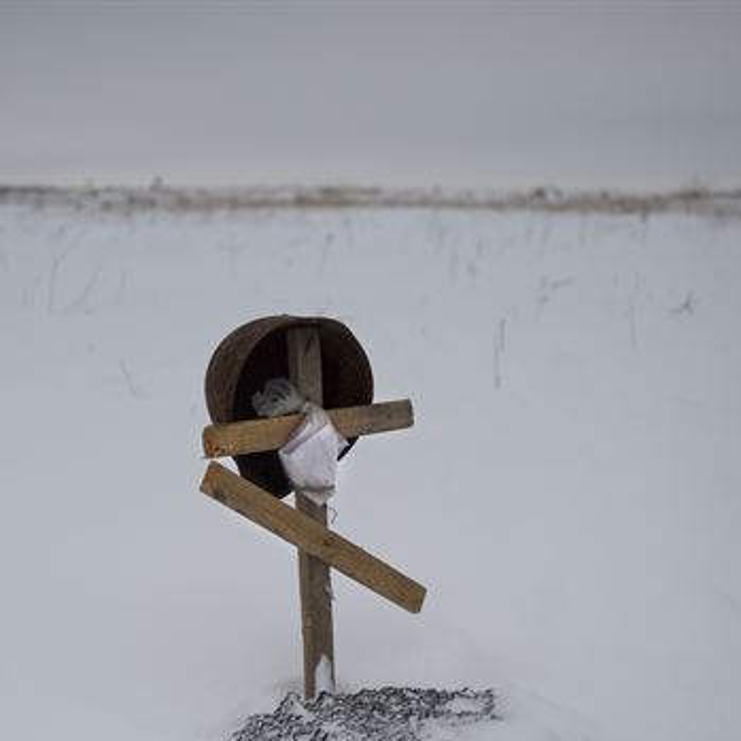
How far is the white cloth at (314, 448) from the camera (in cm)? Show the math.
Endpoints: (331, 418), (293, 488)
True span ≈ 21.5 cm
Apparent span = √((331 - 293)² + (488 - 418)²) = 80 px
Focal length ≈ 1020 px
Distance = focal length × true span / apparent span = 1020 × 21.5 / 80 = 274.1 cm
